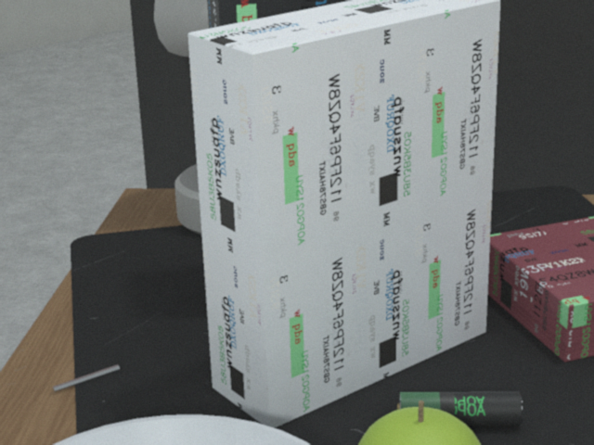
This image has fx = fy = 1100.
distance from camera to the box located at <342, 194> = 580 mm
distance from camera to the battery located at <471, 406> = 590 mm
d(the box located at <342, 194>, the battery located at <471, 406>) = 133 mm
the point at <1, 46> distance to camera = 3959 mm
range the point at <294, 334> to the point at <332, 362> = 37 mm
